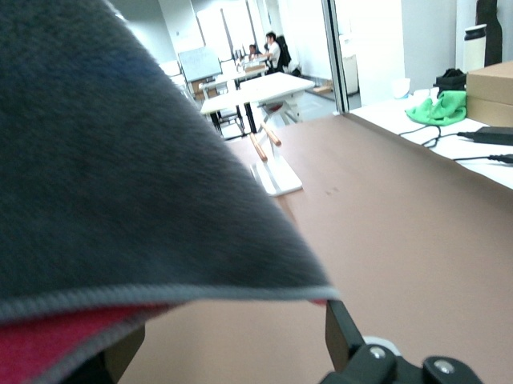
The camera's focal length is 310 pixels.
Find any cloth. Give the pixel, then the depth in cm.
x=120, y=161, 11.5 cm

